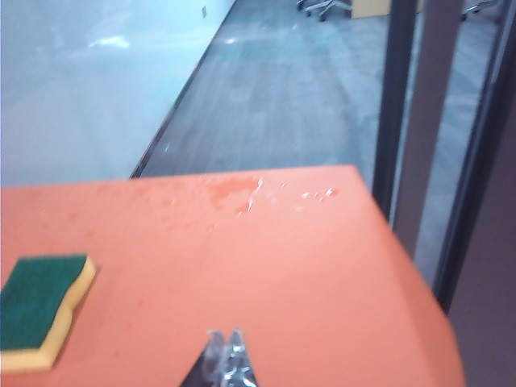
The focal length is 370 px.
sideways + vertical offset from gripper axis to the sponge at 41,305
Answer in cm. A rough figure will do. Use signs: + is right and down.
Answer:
-18, 17
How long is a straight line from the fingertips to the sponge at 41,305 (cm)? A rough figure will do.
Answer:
29
